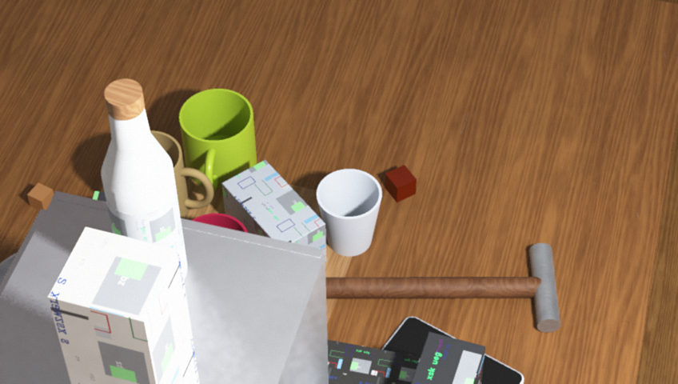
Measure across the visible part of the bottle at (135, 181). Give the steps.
True size ≈ 5.9 cm
Endpoints: (103, 186), (174, 175)
Size in pixels = √((174 - 103)² + (186 - 175)²) = 72 px
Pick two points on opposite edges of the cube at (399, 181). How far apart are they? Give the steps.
True size ≈ 3.8 cm
Endpoints: (394, 170), (407, 197)
Size in pixels = √((407 - 394)² + (197 - 170)²) = 30 px
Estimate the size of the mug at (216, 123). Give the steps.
True size ≈ 11.6 cm
Endpoints: (212, 89), (224, 181)
Size in pixels = √((224 - 212)² + (181 - 89)²) = 93 px
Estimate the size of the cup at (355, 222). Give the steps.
True size ≈ 10.1 cm
Endpoints: (343, 170), (363, 251)
Size in pixels = √((363 - 343)² + (251 - 170)²) = 83 px
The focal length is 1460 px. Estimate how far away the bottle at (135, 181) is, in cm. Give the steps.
Distance from the camera = focal length · true size / size in pixels = 1460 · 5.9 / 72 = 119.6 cm
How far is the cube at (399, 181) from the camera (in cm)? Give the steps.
Distance from the camera = focal length · true size / size in pixels = 1460 · 3.8 / 30 = 184.9 cm
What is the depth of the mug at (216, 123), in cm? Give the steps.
Distance from the camera = focal length · true size / size in pixels = 1460 · 11.6 / 93 = 182.1 cm
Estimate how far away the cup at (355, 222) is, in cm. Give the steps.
Distance from the camera = focal length · true size / size in pixels = 1460 · 10.1 / 83 = 177.7 cm
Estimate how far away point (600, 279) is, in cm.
172.5
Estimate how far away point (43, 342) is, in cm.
127.9
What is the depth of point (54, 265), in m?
1.33
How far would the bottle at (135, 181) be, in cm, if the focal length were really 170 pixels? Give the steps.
Distance from the camera = focal length · true size / size in pixels = 170 · 5.9 / 72 = 13.9 cm
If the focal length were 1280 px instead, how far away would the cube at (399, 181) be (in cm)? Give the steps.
Distance from the camera = focal length · true size / size in pixels = 1280 · 3.8 / 30 = 162.1 cm
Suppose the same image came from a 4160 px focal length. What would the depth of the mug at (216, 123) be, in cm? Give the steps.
Distance from the camera = focal length · true size / size in pixels = 4160 · 11.6 / 93 = 518.9 cm
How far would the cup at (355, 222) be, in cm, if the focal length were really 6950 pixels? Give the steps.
Distance from the camera = focal length · true size / size in pixels = 6950 · 10.1 / 83 = 845.7 cm
